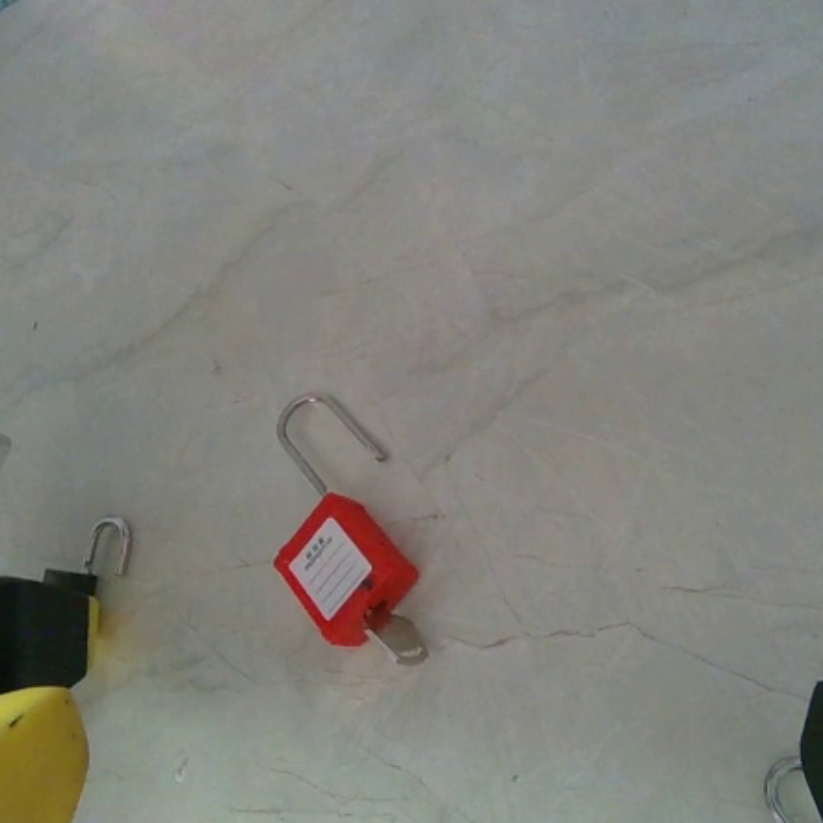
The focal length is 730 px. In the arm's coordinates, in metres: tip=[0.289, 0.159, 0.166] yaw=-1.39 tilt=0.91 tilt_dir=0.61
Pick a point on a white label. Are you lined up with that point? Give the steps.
White label: pixel (331, 567)
Spot straight below the gripper: (682, 711)
Error right in the image ≈ -0.118 m
Error up in the image ≈ 0.052 m
Image right, in the arm's axes = (cos(yaw), sin(yaw)) = (cos(-1.39), sin(-1.39)) = (0.180, -0.984)
Image up, in the arm's axes = (-sin(yaw), cos(yaw)) = (0.984, 0.180)
Move = error right × image right + error up × image up = -0.118 × (0.180, -0.984) + 0.052 × (0.984, 0.180) = (0.030, 0.125) m
Goal = tip + move = (0.289, 0.159) + (0.030, 0.125) = (0.319, 0.284) m
Distance to move = √(0.030² + 0.125²) = 0.129 m
Lined up (within 0.02 m)? 0.129 ≥ 0.02, so no
